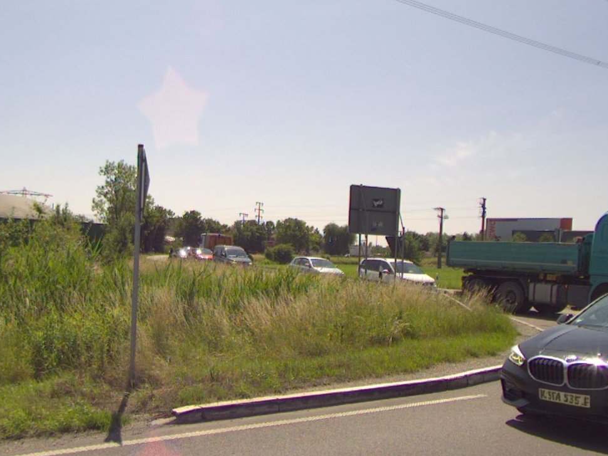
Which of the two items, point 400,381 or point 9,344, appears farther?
point 400,381

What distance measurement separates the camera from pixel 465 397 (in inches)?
316

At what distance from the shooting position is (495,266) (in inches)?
973

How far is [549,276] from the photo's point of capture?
22.5 meters

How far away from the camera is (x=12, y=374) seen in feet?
23.5

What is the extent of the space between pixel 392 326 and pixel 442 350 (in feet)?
5.71

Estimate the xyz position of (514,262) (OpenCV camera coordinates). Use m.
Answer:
(7.10, 1.20, 22.96)

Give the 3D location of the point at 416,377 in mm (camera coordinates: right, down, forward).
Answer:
(1468, 1928, 8557)

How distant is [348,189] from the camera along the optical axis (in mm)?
22106

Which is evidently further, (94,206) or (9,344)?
(94,206)

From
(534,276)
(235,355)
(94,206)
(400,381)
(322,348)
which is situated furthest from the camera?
(94,206)

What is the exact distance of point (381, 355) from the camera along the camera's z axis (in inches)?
362

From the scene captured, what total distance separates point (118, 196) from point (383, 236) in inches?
2049

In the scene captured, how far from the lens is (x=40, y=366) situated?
7.70m

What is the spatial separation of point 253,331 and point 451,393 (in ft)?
12.4

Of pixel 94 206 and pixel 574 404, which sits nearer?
pixel 574 404

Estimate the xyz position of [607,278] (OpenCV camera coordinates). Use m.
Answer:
(9.15, 1.54, 21.00)

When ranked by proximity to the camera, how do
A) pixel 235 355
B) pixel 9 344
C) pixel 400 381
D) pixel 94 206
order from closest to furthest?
pixel 9 344, pixel 400 381, pixel 235 355, pixel 94 206

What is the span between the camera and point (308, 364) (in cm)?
811

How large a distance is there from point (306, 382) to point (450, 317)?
7.27 m

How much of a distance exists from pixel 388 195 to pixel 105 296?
48.4 ft

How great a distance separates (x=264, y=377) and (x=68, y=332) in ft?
9.72

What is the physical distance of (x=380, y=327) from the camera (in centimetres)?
1187
